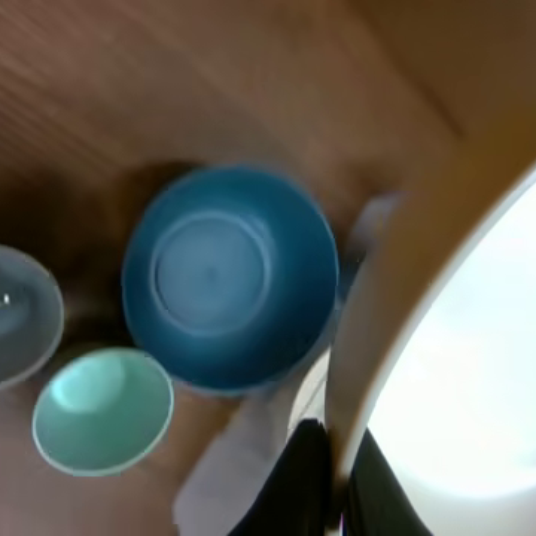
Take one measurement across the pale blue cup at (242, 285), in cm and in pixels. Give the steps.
Physical size ≈ 15.8 cm
Opposite edges: (137, 227), (322, 329)
Size in pixels = √((322 - 137)² + (329 - 227)²) = 211 px
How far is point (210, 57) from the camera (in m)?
0.394
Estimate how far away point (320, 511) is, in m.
0.071
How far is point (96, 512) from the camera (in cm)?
36.7
